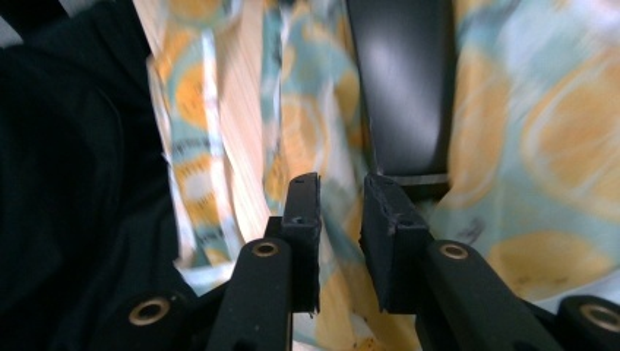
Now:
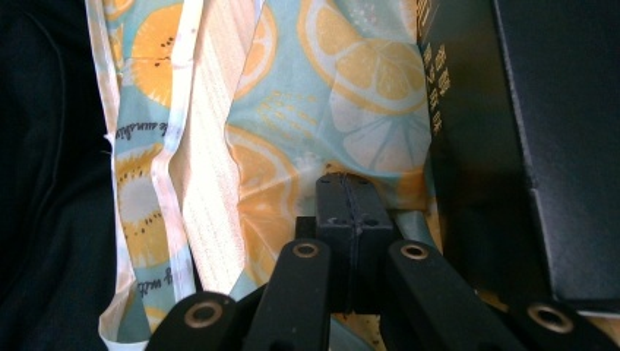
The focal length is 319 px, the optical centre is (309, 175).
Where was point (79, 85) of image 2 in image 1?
[135, 134]
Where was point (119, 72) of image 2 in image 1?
[170, 114]
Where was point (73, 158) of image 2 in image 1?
[137, 185]
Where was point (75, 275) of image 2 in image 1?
[149, 265]
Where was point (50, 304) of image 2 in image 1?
[135, 288]
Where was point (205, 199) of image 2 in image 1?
[236, 181]
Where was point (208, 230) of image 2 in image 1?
[240, 199]
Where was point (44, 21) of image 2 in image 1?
[107, 95]
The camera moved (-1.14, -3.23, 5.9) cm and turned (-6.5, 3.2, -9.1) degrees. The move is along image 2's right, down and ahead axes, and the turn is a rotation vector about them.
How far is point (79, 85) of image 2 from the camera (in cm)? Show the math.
Same point in image 1: (135, 134)
Lens distortion: small
Corrected for the turn = (135, 134) rotated by (6.5, -3.2, 9.1) degrees = (118, 64)
Disparity in x = 118 - 79 = 39 px
Pixels from centre = 118 - 309 = -191 px
Depth = (focal length * move right - pixels from centre * move ahead) / disparity = (319 * (-1.14) - (-191) * 5.9) / 39 = (-363.66 - (-1126.9)) / 39 = 763.24 / 39 = 19.6 cm
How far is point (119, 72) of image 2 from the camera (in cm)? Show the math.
Same point in image 1: (170, 114)
Lens distortion: small
Corrected for the turn = (170, 114) rotated by (6.5, -3.2, 9.1) degrees = (158, 49)
Disparity in x = 158 - 119 = 39 px
Pixels from centre = 158 - 309 = -151 px
Depth = (focal length * move right - pixels from centre * move ahead) / disparity = (319 * (-1.14) - (-151) * 5.9) / 39 = (-363.66 - (-890.9)) / 39 = 527.24 / 39 = 13.5 cm
